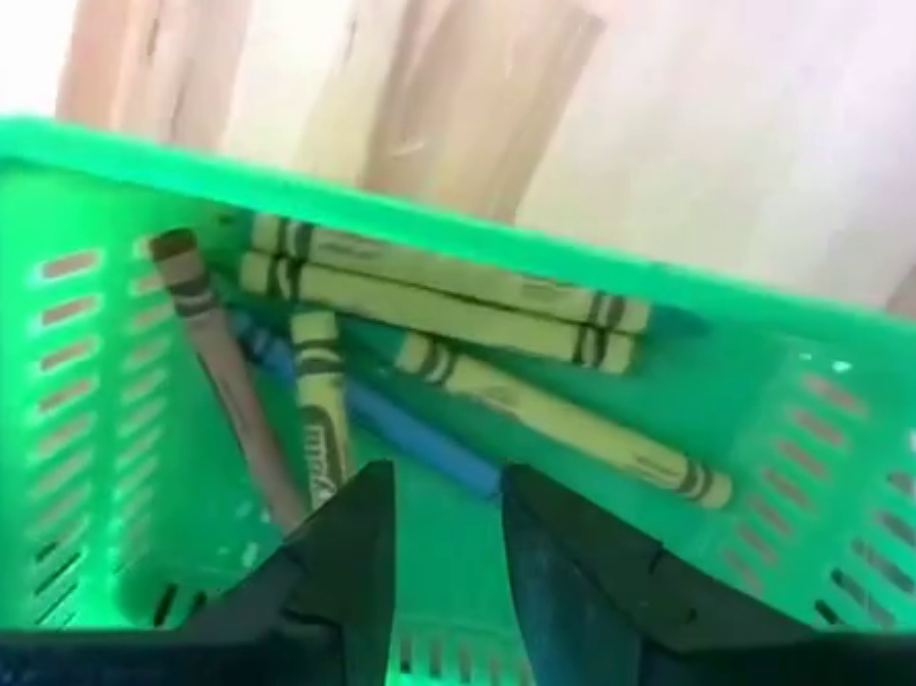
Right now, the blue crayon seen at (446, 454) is 3.0 centimeters from the gripper tips.
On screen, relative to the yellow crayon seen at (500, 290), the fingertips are lower.
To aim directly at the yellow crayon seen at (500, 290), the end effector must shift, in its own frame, up.
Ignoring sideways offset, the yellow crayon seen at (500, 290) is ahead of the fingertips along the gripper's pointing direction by 2.9 centimeters.
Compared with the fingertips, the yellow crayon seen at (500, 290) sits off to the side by 1.1 centimeters right.
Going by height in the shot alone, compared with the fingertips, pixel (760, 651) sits lower.
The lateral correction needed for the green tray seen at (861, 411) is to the right.
